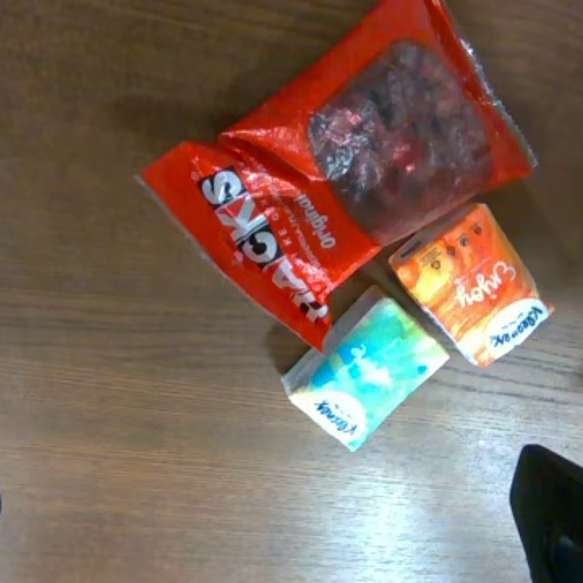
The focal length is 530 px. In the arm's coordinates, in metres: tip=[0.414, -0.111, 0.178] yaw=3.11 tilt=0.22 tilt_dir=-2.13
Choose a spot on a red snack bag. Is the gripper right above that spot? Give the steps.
Red snack bag: pixel (381, 138)
Spot straight below the gripper: (219, 279)
Offset right in the image: about 0.072 m
Offset up in the image: about 0.062 m
Image right, in the arm's axes = (cos(yaw), sin(yaw)) = (cos(3.11), sin(3.11)) = (-1.000, 0.032)
Image up, in the arm's axes = (-sin(yaw), cos(yaw)) = (-0.032, -1.000)
Move = offset right * image right + offset up * image up = 0.072 * (-1.000, 0.032) + 0.062 * (-0.032, -1.000) = (-0.074, -0.060) m
Target = tip + move = (0.414, -0.111) + (-0.074, -0.060) = (0.340, -0.171) m
Distance to move = sqrt((-0.074)^2 + (-0.060)^2) = 0.095 m
Lined up (within 0.02 m)? 0.095 >= 0.02, so no
